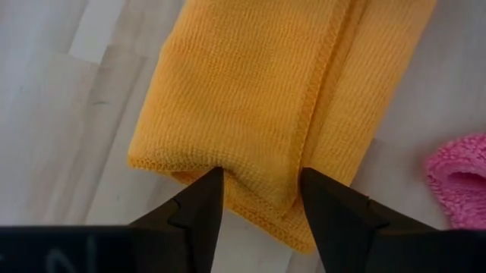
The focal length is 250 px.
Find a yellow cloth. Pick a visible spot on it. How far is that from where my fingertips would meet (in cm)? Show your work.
Where the fingertips would meet: at (267, 181), depth ~ 11.0 cm
Yellow cloth: at (279, 70), depth ~ 11.6 cm
Ahead = object depth - fingertip depth = 11.6 - 11.0 = 0.6 cm
Right of the fingertips ~ 0.6 cm
Down from the fingertips ~ -5.1 cm
Straight-line distance = sqrt(ahead**2 + right**2 + down**2) = sqrt(0.6**2 + 0.6**2 + (-5.1)**2) = 5.2 cm
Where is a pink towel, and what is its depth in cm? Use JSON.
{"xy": [456, 165], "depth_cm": 10.2}
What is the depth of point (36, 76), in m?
0.147
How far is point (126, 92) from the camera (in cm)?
14.0
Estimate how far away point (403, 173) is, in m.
0.122
